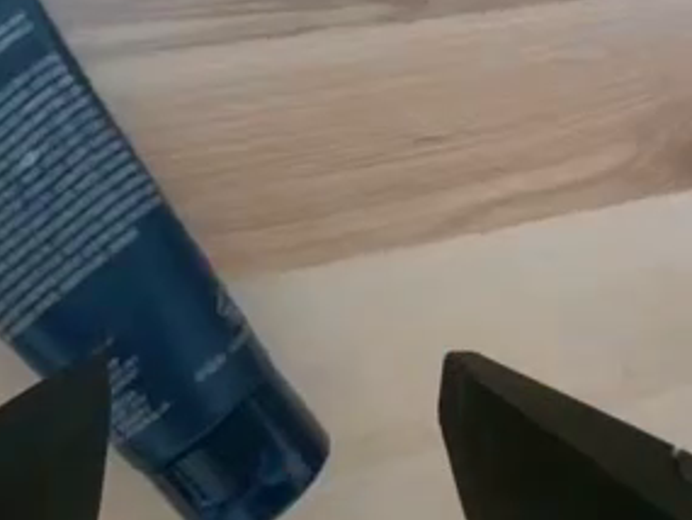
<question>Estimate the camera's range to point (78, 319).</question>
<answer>11.7 cm</answer>
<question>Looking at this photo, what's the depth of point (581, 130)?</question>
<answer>17.5 cm</answer>
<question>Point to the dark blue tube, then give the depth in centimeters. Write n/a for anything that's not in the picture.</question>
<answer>(27, 166), 11.3 cm</answer>
